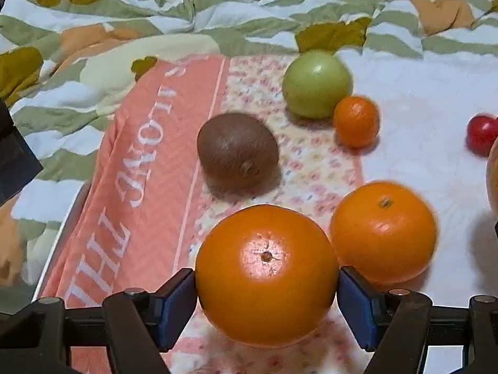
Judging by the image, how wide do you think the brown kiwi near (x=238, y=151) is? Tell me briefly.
Around 4.9 centimeters across.
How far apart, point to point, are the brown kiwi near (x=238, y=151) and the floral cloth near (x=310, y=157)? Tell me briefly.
6.4 centimeters or so.
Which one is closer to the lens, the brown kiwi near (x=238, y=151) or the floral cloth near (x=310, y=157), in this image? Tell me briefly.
The brown kiwi is in front.
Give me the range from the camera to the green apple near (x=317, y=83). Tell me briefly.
Estimated at 27.7 centimeters.
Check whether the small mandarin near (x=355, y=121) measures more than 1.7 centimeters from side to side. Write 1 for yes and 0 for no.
1
